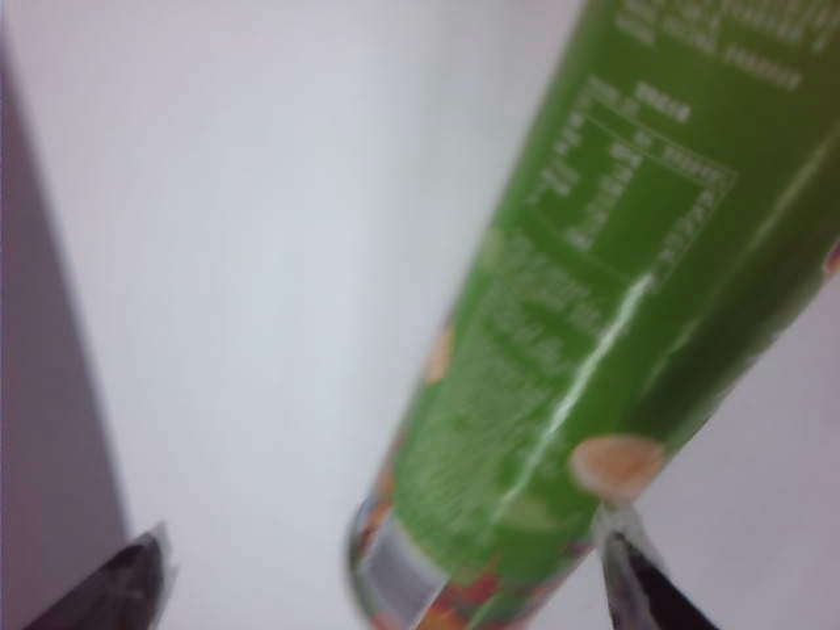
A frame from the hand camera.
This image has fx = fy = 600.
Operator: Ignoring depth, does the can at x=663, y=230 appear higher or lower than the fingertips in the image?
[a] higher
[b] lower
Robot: [a]
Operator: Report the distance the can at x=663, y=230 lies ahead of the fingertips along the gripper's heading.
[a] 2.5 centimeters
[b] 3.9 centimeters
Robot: [b]
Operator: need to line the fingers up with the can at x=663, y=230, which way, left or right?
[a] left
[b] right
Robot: [b]
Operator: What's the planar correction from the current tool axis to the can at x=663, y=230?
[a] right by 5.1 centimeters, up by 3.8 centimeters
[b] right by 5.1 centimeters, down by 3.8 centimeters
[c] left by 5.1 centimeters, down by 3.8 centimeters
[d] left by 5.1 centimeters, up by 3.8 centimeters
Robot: [a]
